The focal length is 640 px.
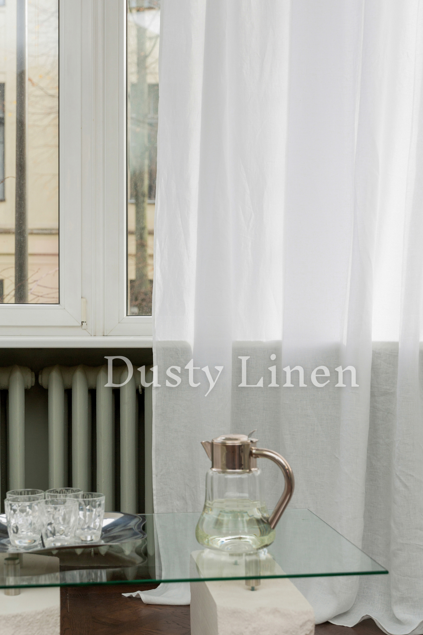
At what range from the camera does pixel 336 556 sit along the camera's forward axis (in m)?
1.17

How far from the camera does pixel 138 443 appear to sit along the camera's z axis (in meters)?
2.10

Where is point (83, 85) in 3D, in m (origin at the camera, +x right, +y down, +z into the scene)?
(-0.39, -0.70, 1.97)

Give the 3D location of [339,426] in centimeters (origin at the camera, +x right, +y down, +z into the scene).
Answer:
(35, 30, 174)

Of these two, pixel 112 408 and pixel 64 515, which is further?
pixel 112 408

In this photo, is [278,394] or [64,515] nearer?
[64,515]

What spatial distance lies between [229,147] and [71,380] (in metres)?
0.85

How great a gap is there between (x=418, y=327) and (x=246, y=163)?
0.64 meters

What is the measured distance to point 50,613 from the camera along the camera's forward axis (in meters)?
1.06

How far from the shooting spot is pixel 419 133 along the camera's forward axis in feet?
5.71

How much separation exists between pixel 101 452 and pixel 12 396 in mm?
316

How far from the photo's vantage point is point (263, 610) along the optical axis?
1094mm

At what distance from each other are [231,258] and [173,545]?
0.79m

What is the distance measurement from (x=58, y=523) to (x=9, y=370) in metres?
0.88

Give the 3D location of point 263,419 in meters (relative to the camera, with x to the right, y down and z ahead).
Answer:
(0.15, 0.28, 1.77)

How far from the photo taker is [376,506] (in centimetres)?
178

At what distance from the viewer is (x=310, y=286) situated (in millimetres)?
1748

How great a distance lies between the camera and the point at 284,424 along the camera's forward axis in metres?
1.74

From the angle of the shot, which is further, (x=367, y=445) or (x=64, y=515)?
(x=367, y=445)

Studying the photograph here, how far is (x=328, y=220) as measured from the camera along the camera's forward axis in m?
1.75

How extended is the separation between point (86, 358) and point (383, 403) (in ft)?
3.05
